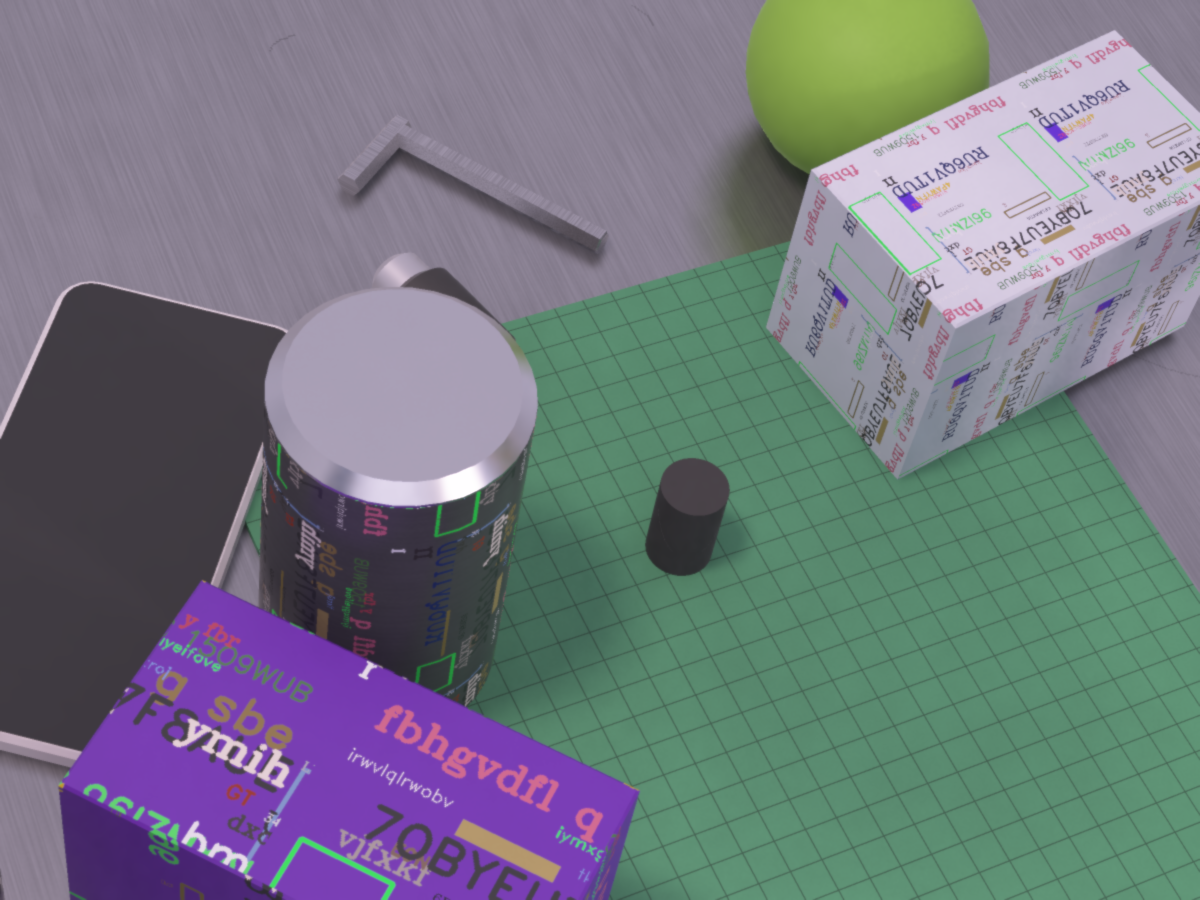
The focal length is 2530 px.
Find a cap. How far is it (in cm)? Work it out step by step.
Pixel: (687, 516)
Endpoints: (654, 508), (719, 525)
Apparent size = sqrt((719 - 654)**2 + (525 - 508)**2) = 67 px
Real size ~ 1.9 cm
Depth = focal length * real size / apparent size = 2530 * 1.9 / 67 = 71.7 cm
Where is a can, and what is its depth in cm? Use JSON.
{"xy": [396, 481], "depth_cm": 59.2}
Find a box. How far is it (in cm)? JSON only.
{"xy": [995, 251], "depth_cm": 72.0}
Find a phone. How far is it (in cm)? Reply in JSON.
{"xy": [117, 497], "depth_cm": 71.8}
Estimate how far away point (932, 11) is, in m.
0.785
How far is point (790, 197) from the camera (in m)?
0.828
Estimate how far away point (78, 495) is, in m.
0.717
